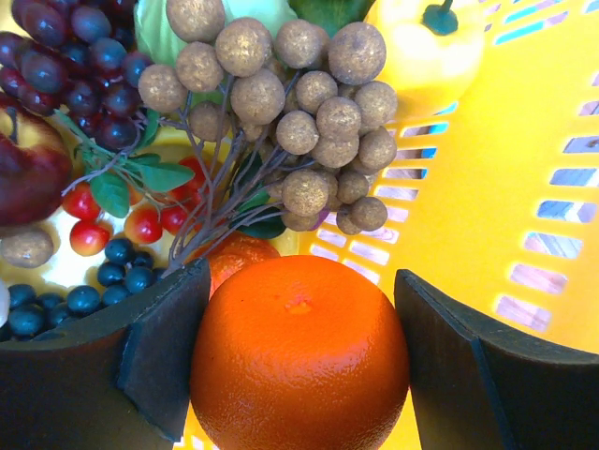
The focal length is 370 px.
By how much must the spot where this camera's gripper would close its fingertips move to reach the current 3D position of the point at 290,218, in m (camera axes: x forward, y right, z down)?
(0.102, -0.009, -0.025)

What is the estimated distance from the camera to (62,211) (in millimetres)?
243

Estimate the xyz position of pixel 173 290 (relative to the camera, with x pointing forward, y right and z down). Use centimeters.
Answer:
(10.9, -3.9, 1.8)

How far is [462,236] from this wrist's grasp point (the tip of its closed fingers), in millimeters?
91

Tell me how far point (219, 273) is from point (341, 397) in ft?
0.469

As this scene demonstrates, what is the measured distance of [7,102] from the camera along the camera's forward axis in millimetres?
191

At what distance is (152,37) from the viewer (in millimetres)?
187

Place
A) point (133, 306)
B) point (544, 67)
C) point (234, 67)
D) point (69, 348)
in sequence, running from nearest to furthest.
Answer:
point (69, 348) < point (133, 306) < point (234, 67) < point (544, 67)

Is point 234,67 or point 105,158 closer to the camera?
point 234,67

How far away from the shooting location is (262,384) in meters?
0.092

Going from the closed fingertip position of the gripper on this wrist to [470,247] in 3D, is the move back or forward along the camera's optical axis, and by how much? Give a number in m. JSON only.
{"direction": "forward", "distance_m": 0.032}

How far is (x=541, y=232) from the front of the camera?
0.509ft

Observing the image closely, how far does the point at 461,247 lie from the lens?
0.185 m

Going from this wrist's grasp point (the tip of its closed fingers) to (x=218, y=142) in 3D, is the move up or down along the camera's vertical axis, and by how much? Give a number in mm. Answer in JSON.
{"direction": "up", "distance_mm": 64}

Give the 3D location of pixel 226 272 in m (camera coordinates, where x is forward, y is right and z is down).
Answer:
(0.221, -0.048, 0.026)

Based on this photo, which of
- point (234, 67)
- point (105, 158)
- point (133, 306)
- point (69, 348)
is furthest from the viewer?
point (105, 158)

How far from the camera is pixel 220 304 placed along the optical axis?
0.379 feet

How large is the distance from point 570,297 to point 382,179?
14.5 centimetres

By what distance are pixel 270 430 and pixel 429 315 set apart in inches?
2.12

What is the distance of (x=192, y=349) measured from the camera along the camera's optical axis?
0.121m

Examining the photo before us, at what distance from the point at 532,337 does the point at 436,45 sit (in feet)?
0.535

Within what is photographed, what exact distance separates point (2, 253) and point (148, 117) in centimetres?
12.4

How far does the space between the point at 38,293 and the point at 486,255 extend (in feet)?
0.913

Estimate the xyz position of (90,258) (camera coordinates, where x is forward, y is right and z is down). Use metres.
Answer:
(0.253, -0.150, 0.021)

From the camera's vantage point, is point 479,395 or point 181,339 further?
point 181,339

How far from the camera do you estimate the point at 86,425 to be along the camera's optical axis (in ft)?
0.223

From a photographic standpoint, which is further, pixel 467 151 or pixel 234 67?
pixel 467 151
